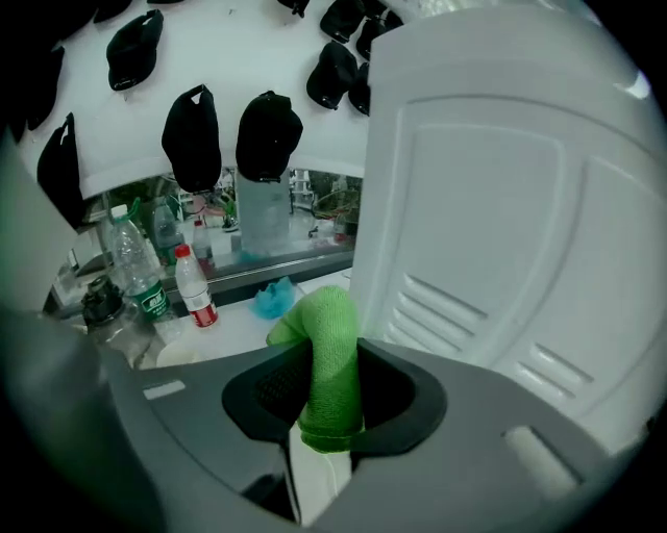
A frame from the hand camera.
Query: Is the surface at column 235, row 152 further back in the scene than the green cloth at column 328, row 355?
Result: yes
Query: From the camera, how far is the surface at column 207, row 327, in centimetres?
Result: I'd say 32.9 centimetres.
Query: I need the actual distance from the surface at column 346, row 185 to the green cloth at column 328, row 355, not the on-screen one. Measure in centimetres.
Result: 74.7 centimetres
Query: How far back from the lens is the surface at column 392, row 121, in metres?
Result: 0.071 metres from the camera.
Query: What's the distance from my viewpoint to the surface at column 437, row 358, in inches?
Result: I'd say 2.4 inches.
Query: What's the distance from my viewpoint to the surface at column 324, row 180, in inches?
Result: Somewhere near 24.1 inches.
